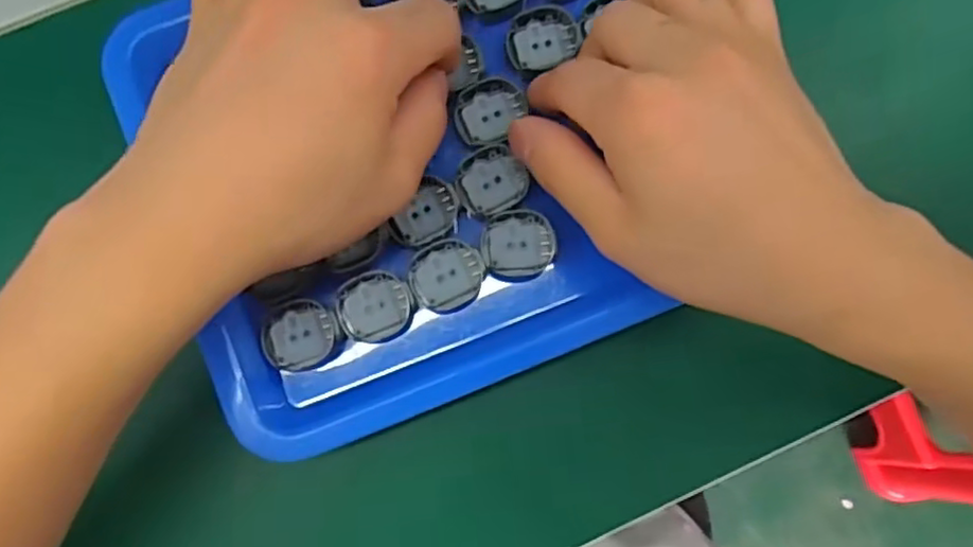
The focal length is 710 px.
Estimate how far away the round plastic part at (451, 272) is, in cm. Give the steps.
Endpoints: (408, 274), (485, 274)
Real span ≈ 2.9 cm
Span in the image = 485 - 408 = 77 px
Depth = focal length × real span / span in the image = 710 × 2.9 / 77 = 26.7 cm
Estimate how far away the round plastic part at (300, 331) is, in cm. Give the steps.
Endpoints: (262, 334), (339, 334)
Real span ≈ 2.9 cm
Span in the image = 339 - 262 = 77 px
Depth = focal length × real span / span in the image = 710 × 2.9 / 77 = 26.7 cm
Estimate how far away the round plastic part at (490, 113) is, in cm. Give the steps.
Endpoints: (452, 113), (527, 113)
Real span ≈ 3.0 cm
Span in the image = 527 - 452 = 75 px
Depth = focal length × real span / span in the image = 710 × 3.0 / 75 = 28.4 cm
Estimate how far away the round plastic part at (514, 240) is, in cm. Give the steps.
Endpoints: (480, 245), (557, 245)
Real span ≈ 3.0 cm
Span in the image = 557 - 480 = 77 px
Depth = focal length × real span / span in the image = 710 × 3.0 / 77 = 27.7 cm
